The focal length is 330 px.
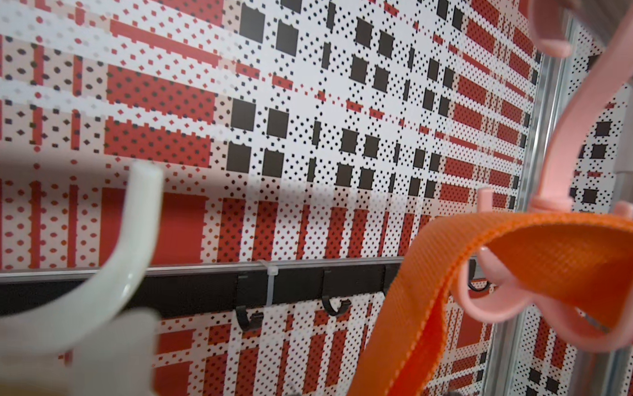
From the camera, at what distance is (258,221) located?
0.316 metres

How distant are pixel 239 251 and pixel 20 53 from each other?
0.592ft

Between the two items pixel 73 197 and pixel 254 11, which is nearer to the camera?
pixel 73 197

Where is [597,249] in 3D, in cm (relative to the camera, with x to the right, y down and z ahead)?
(7.1, 1.2, 7.2)

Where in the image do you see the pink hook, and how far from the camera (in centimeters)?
(563, 148), 8.7 centimeters

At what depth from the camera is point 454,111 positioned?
1.405 ft

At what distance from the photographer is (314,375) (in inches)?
15.07

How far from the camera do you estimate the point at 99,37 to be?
24.6cm

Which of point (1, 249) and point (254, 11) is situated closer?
point (1, 249)

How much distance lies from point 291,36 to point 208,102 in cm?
9.3

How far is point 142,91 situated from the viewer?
0.260 meters

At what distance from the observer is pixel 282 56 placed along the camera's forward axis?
0.306 meters

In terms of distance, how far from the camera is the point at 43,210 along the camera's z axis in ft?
0.798

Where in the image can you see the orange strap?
(548, 249)

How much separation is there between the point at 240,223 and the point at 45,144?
13.3 centimetres

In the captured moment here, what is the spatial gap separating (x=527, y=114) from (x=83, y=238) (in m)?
0.613

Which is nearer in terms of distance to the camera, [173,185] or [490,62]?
[173,185]

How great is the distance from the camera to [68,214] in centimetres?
25.0

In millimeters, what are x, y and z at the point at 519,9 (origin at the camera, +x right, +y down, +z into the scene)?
(311, -268, 479)
